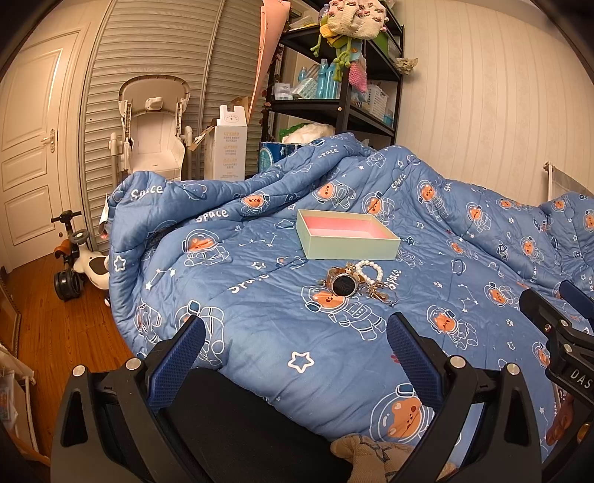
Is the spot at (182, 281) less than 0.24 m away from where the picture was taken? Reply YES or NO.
NO

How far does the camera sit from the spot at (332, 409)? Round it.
0.17 m

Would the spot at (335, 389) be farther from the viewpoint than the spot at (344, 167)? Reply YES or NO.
NO

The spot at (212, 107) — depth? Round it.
1.37 m

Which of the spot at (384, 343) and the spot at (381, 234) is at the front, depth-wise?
the spot at (384, 343)

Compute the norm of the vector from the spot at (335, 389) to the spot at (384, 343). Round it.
0.09 m

